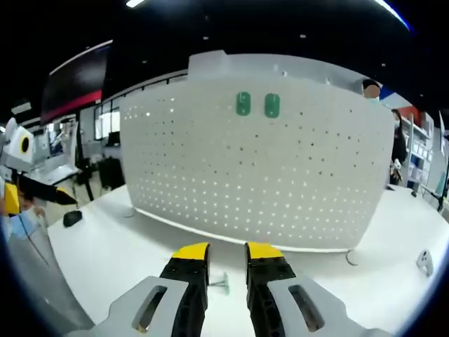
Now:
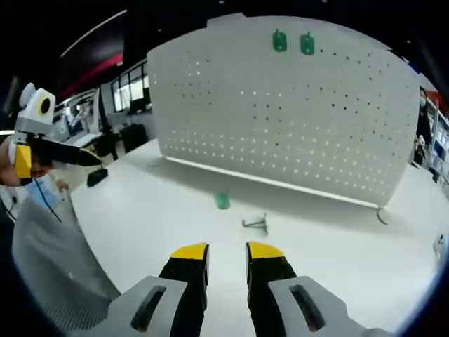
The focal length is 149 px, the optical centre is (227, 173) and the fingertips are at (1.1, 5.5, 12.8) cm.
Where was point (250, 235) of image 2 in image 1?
[214, 292]
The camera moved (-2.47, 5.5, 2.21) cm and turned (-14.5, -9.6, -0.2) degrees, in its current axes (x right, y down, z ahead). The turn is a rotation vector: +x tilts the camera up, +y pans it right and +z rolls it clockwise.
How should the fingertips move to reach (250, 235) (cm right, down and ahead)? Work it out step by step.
Same point in image 1: (214, 292)
Lens distortion: too large to triangulate
Depth ≈ 23.0 cm
Right of the camera ≈ 3.9 cm
Down from the camera ≈ 10.2 cm
From the fingertips = (right, down, depth) − fingertips = (3.9, 10.2, 23.0) − (1.1, 5.5, 12.8) = (2.8, 4.7, 10.2) cm
Is that point where the fingertips would close? no
